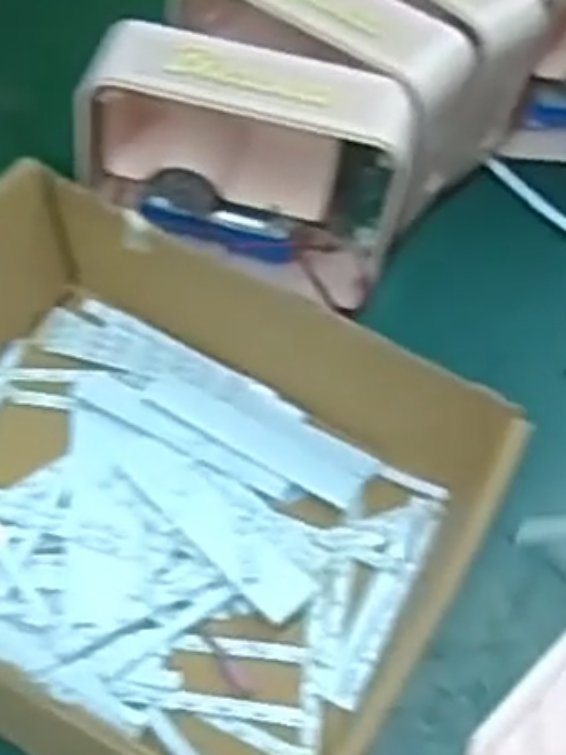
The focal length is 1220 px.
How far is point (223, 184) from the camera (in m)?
0.472
